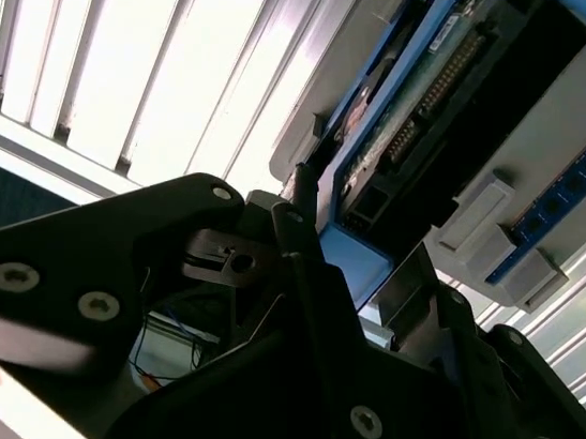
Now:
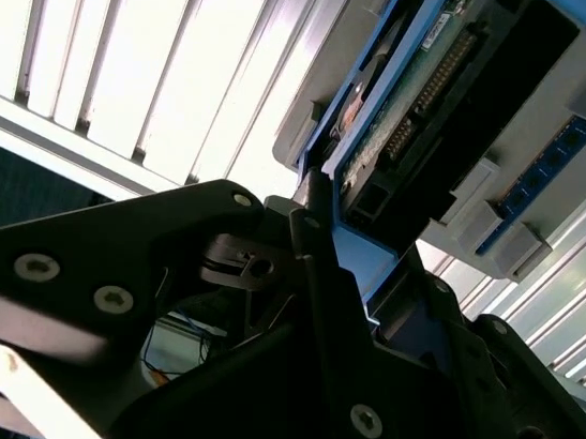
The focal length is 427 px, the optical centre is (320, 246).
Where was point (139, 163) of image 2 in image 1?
[124, 174]
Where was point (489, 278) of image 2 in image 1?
[496, 305]
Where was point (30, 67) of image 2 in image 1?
[5, 67]
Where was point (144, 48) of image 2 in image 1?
[130, 50]
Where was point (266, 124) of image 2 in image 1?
[262, 136]
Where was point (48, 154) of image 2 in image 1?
[24, 162]
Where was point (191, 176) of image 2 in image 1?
hidden
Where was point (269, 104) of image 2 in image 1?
[266, 114]
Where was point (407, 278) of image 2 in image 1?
moved
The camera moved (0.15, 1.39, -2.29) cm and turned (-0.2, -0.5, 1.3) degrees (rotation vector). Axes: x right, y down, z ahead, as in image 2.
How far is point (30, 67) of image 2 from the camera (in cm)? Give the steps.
Same point in image 1: (5, 67)
Lens distortion: small
Corrected for the turn = (5, 67) rotated by (0.2, 0.5, -1.3) degrees = (6, 74)
Disparity in x = 6 − 30 = -24 px
Pixels from centre = 6 − 320 = -314 px
Depth = (focal length × move right − pixels from centre × move ahead) ÷ disparity = (427 × 0.15 − (-314) × (-2.29)) ÷ (-24) = (64.05 − 719.06) ÷ (-24) = -655.01 ÷ (-24) = 27.3 cm
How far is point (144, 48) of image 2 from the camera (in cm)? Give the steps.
Same point in image 1: (130, 50)
Lens distortion: small
Corrected for the turn = (130, 50) rotated by (0.2, 0.5, -1.3) degrees = (130, 53)
Disparity in x = 130 − 144 = -14 px
Pixels from centre = 130 − 320 = -190 px
Depth = (focal length × move right − pixels from centre × move ahead) ÷ disparity = (427 × 0.15 − (-190) × (-2.29)) ÷ (-14) = (64.05 − 435.1) ÷ (-14) = -371.05 ÷ (-14) = 26.5 cm
